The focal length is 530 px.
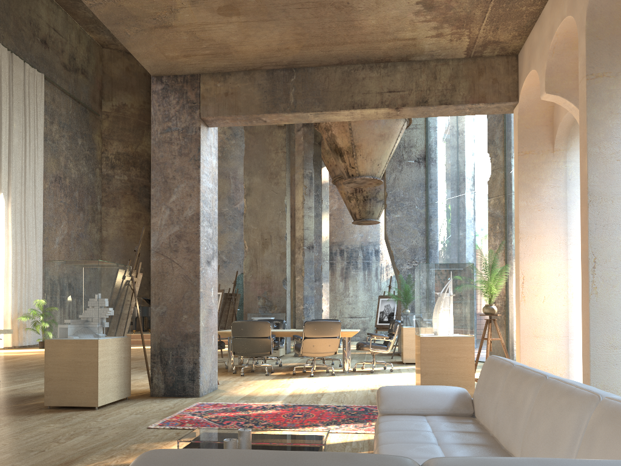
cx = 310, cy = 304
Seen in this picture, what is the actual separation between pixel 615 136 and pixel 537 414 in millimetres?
2949

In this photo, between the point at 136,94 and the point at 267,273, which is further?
the point at 136,94

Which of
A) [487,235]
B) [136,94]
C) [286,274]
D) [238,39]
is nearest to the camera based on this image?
[238,39]

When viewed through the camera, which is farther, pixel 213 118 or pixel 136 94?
pixel 136 94

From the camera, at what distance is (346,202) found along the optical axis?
15.4 meters

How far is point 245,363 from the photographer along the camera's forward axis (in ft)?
35.4

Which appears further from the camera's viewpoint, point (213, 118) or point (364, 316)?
point (364, 316)

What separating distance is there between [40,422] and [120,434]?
1059mm

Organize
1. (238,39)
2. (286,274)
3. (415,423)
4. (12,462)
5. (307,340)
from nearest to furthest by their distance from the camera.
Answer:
(415,423)
(12,462)
(238,39)
(307,340)
(286,274)

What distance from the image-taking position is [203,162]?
6457mm

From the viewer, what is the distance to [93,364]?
548cm

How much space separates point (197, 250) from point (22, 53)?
14.3 metres

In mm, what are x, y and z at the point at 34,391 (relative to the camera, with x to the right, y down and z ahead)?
(-3560, 1107, 6869)

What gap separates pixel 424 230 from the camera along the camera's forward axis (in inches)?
487

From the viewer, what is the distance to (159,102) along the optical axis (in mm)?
6416

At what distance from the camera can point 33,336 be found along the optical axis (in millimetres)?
16471

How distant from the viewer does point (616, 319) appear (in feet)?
13.1

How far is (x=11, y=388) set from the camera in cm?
717

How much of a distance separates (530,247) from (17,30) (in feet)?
55.8

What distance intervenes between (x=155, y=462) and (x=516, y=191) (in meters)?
5.93

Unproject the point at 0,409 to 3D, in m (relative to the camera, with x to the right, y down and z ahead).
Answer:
(-3.22, 1.08, 5.54)

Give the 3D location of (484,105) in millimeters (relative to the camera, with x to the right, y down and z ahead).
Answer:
(1952, -2243, 5986)

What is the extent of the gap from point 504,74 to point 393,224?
21.5 ft
